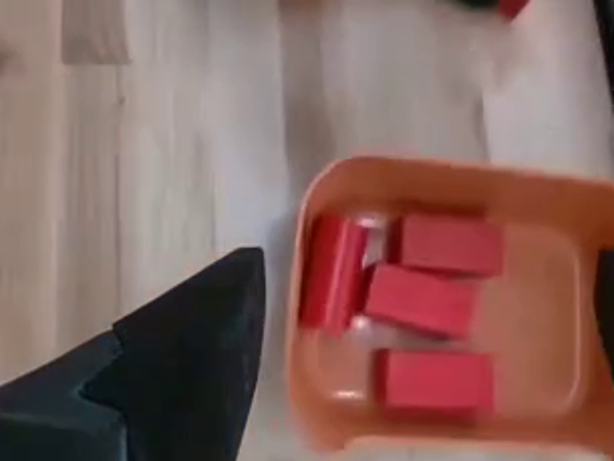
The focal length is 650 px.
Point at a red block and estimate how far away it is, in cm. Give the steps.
Position in the image: (423, 302)
Opposite edges: (369, 290), (473, 313)
Span in the image = √((473 − 369)² + (313 − 290)²) = 107 px
True span ≈ 6.0 cm
Distance from the camera = focal length × true span / span in the image = 650 × 6.0 / 107 = 36.4 cm
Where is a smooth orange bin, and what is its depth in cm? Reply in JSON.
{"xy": [566, 216], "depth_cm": 39.7}
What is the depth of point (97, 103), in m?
0.387
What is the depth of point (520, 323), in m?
0.398
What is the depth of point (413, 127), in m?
0.421
